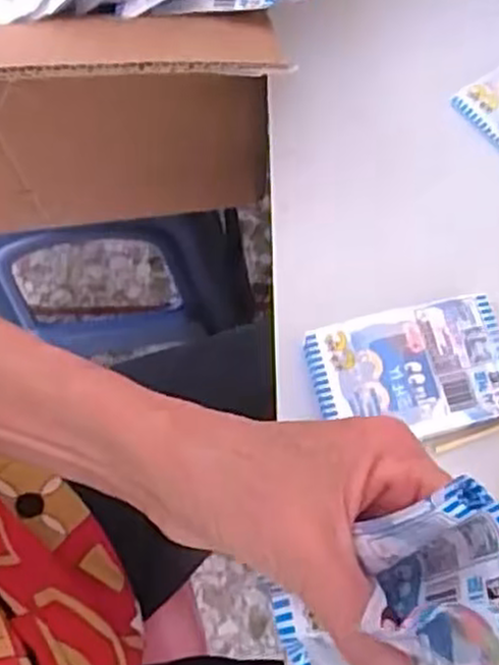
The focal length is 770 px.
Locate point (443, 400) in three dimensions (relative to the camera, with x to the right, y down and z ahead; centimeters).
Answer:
(10.2, 3.6, 39.9)

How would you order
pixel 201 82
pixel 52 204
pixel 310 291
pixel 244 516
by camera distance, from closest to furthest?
pixel 244 516
pixel 310 291
pixel 201 82
pixel 52 204

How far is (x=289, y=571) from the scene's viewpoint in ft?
0.825

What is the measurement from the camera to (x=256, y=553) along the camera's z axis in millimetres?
254

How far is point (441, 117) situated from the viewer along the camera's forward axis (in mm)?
476

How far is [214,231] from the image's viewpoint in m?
0.961

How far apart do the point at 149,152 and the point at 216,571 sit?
0.645 metres

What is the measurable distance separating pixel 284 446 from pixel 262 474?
0.58 inches

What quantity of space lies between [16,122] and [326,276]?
0.276 metres

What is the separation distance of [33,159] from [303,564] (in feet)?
1.524

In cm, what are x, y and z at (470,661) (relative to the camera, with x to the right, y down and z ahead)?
(6.7, 9.9, 23.2)

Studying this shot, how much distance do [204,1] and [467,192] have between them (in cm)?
19.8

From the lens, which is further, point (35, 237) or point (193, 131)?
point (35, 237)

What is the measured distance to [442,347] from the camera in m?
0.409

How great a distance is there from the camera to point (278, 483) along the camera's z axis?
255 millimetres

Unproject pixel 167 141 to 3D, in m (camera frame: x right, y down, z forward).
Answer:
(-0.061, -0.145, 0.581)

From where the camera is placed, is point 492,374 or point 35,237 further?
point 35,237

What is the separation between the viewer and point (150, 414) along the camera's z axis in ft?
0.916

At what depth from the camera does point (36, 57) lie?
1.282 ft

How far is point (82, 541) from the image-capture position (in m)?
0.495

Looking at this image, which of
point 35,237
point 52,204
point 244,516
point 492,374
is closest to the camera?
point 244,516

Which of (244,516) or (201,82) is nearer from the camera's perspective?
(244,516)

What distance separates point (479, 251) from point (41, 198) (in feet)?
1.326
